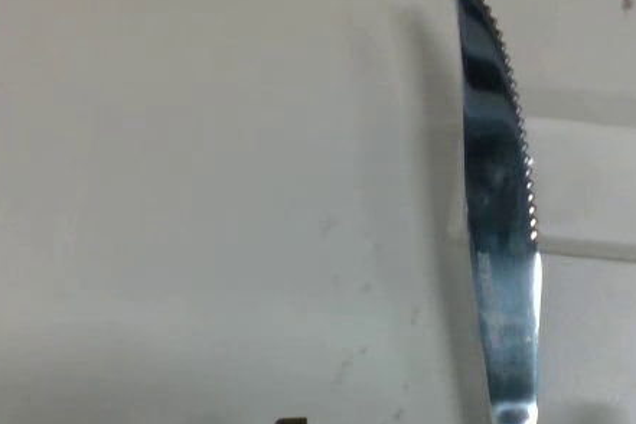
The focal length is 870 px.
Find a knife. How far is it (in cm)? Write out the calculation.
Pixel: (504, 266)
Edges: (473, 283), (541, 277)
Size in pixels = √((541 − 473)² + (283 − 277)²) = 68 px
Real size ≈ 1.7 cm
Depth = focal length × real size ÷ size in pixels = 870 × 1.7 ÷ 68 = 21.8 cm
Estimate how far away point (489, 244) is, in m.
0.222
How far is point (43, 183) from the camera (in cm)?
25.1
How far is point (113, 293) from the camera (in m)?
0.246
